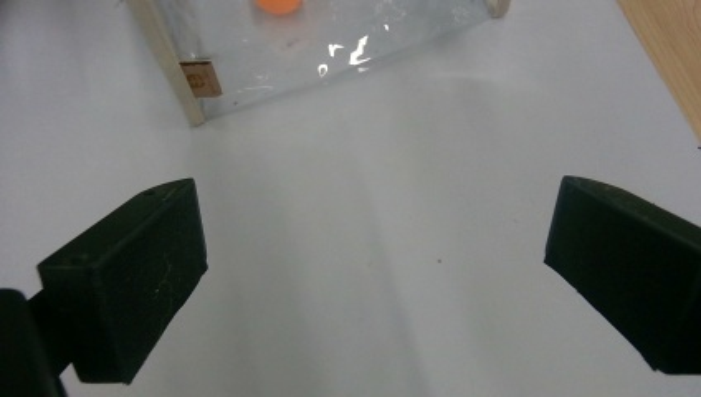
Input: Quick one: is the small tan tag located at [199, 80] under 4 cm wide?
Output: Yes
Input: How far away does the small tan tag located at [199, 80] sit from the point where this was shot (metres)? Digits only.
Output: 0.217
